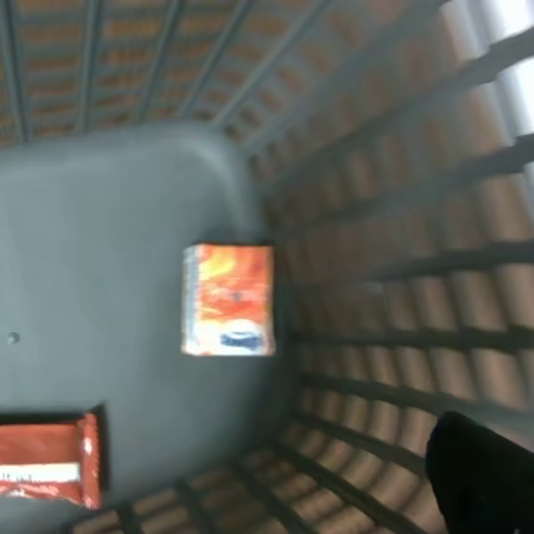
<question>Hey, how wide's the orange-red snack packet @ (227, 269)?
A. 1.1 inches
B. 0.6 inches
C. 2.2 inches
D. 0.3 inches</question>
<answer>C. 2.2 inches</answer>
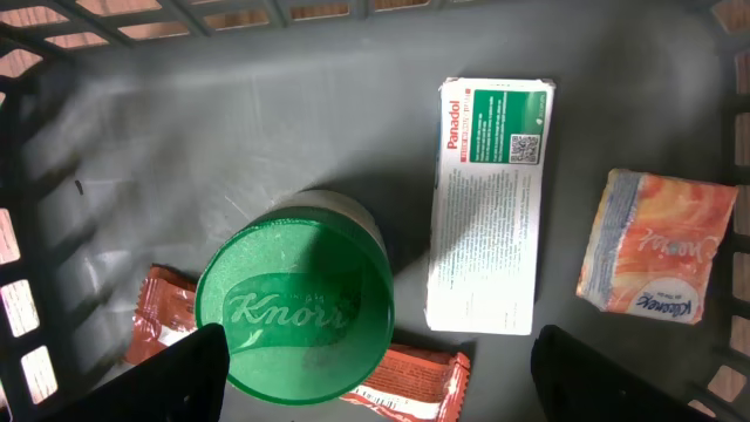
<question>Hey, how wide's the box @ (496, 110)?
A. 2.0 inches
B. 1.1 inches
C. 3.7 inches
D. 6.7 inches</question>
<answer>A. 2.0 inches</answer>
